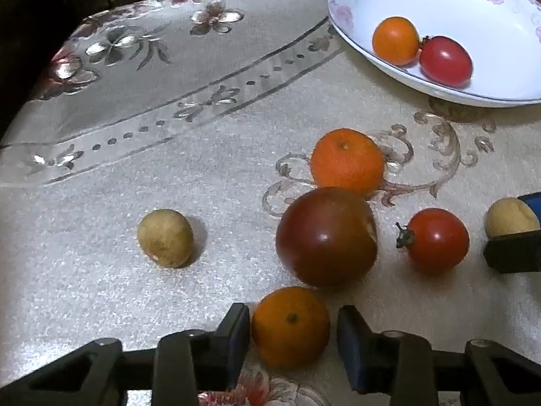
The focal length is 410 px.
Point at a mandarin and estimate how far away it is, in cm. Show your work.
Location: (348, 162)
Endpoints: (312, 152), (384, 170)
Apparent size = √((384 − 312)² + (170 − 152)²) = 74 px
Physical size ≈ 3.5 cm
Depth = focal length × physical size ÷ apparent size = 410 × 3.5 ÷ 74 = 19.4 cm
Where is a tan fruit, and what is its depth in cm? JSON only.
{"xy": [165, 238], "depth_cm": 16.6}
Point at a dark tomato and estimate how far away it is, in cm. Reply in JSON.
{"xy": [327, 235], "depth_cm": 15.2}
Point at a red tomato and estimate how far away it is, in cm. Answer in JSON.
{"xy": [446, 59], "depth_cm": 21.5}
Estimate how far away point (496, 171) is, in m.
0.208
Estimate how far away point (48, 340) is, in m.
0.156
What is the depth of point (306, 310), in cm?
14.0
